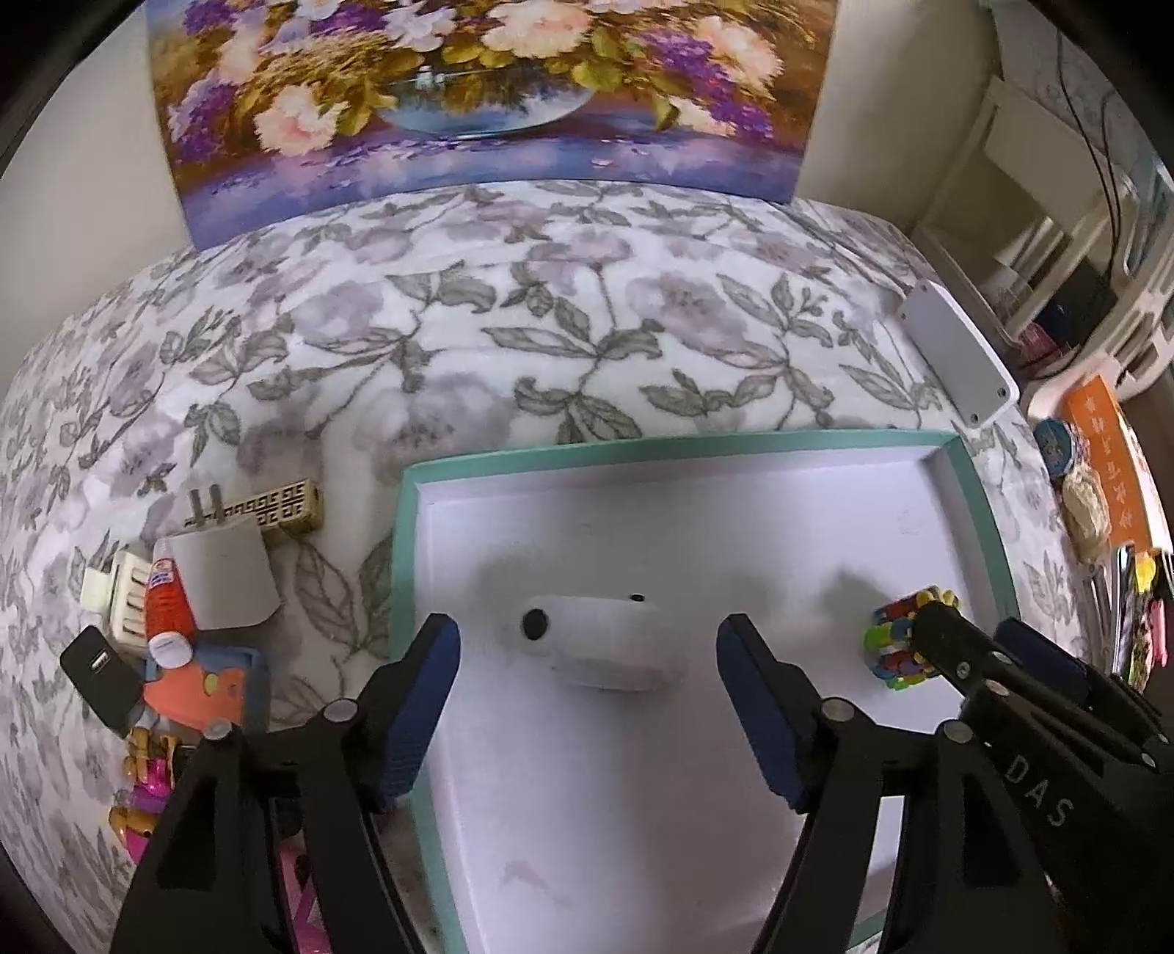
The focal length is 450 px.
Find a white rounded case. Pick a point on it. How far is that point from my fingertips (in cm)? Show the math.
Where the fingertips would meet: pixel (584, 622), depth ~ 13.1 cm
White rounded case: pixel (598, 646), depth ~ 12.6 cm
Forward = object depth - fingertip depth = 12.6 - 13.1 = -0.5 cm
Right of the fingertips ~ 0.4 cm
Down from the fingertips ~ 0.6 cm
Straight-line distance = sqrt(forward**2 + right**2 + down**2) = sqrt((-0.5)**2 + 0.4**2 + 0.6**2) = 0.9 cm
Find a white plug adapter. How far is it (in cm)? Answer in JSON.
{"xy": [220, 577], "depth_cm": 13.4}
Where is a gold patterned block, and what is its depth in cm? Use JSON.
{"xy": [282, 507], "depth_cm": 16.7}
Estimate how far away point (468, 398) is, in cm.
20.9
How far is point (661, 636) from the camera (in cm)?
12.9
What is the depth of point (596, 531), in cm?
18.5
